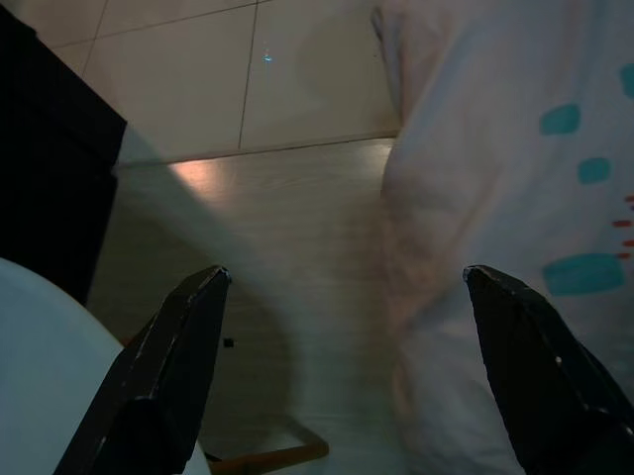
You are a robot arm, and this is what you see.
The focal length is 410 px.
distance from camera to the spot at [328, 80]?
[A] 24.3cm [B] 85.6cm [C] 45.6cm [D] 160.5cm
[B] 85.6cm
Depth ordering question: the spot at [592, 370] in front of the spot at [428, 237] relative to the camera?
[A] Yes [B] No
[A] Yes
Estimate how far from the lens the spot at [315, 57] is.
[A] 89.0cm [B] 43.9cm [C] 364.7cm [D] 180.1cm
[A] 89.0cm
Estimate the distance between the camera and the spot at [490, 322].
[A] 5.5cm [B] 9.9cm
[B] 9.9cm
